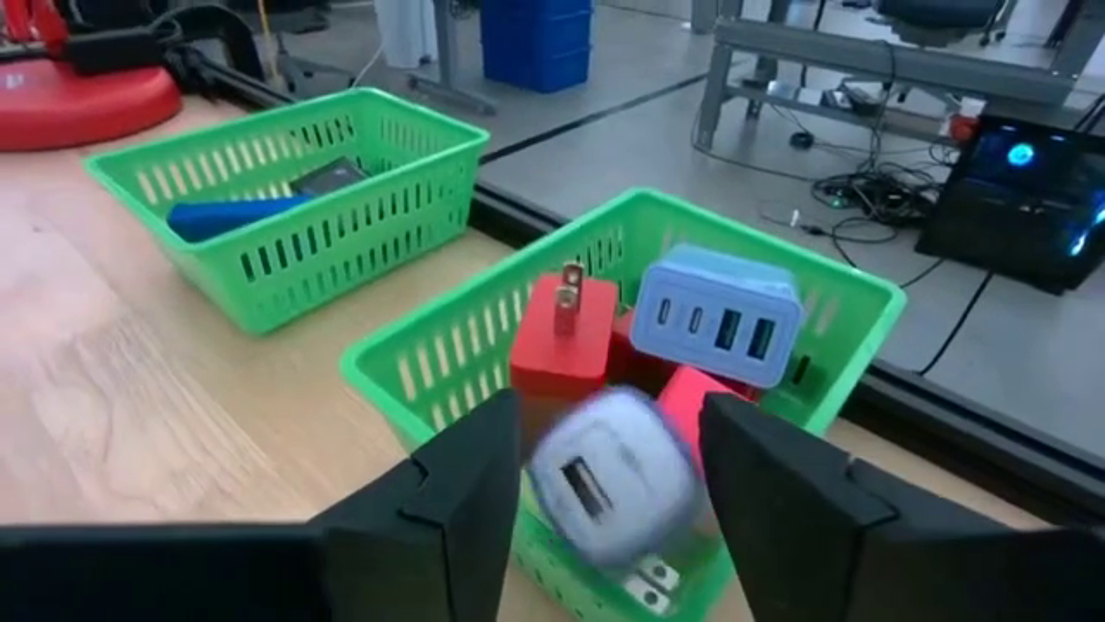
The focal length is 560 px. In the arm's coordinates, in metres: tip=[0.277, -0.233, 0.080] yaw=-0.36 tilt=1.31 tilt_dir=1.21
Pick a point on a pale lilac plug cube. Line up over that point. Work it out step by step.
Pale lilac plug cube: at (603, 470)
Spot straight below the gripper: (602, 479)
Gap right in the image ≈ 0.000 m
Gap up in the image ≈ 0.002 m
Image right, in the arm's axes = (cos(yaw), sin(yaw)) = (cos(-0.36), sin(-0.36)) = (0.936, -0.352)
Image up, in the arm's axes = (-sin(yaw), cos(yaw)) = (0.352, 0.936)
Move = gap right × image right + gap up × image up = 0.000 × (0.936, -0.352) + 0.002 × (0.352, 0.936) = (0.001, 0.002) m
New position = tip + move = (0.277, -0.233) + (0.001, 0.002) = (0.278, -0.231) m
Distance to move = √(0.001² + 0.002²) = 0.002 m
Lined up before moving (within 0.02 m)? 0.002 < 0.02, so yes
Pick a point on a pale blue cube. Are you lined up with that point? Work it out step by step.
Pale blue cube: at (717, 320)
Spot straight below the gripper: (602, 479)
Gap right in the image ≈ 0.037 m
Gap up in the image ≈ 0.055 m
Image right, in the arm's axes = (cos(yaw), sin(yaw)) = (cos(-0.36), sin(-0.36)) = (0.936, -0.352)
Image up, in the arm's axes = (-sin(yaw), cos(yaw)) = (0.352, 0.936)
Move = gap right × image right + gap up × image up = 0.037 × (0.936, -0.352) + 0.055 × (0.352, 0.936) = (0.054, 0.038) m
New position = tip + move = (0.277, -0.233) + (0.054, 0.038) = (0.331, -0.195) m
Distance to move = √(0.054² + 0.038²) = 0.066 m
Lined up (within 0.02 m)? 0.066 ≥ 0.02, so no
